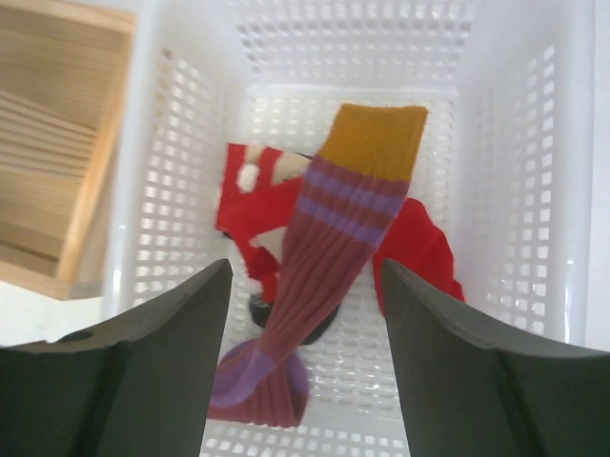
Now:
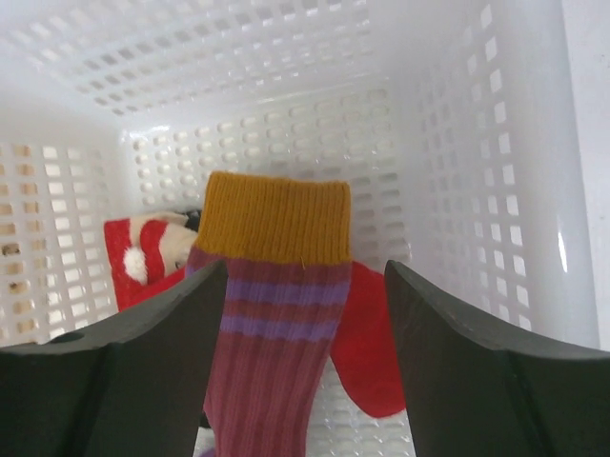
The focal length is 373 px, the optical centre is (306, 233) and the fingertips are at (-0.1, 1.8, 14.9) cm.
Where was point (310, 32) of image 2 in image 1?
[410, 47]
